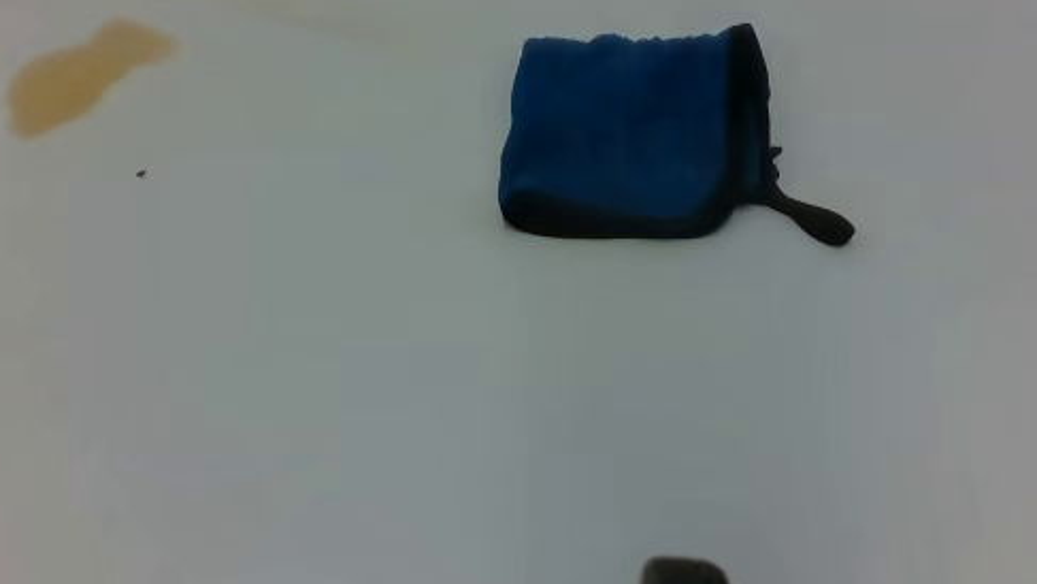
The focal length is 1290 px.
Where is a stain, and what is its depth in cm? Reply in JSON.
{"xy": [62, 82], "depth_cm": 62.8}
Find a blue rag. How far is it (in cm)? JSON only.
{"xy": [639, 139], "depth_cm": 58.3}
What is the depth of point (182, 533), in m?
0.50
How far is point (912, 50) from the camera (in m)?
0.62
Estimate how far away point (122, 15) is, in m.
0.65
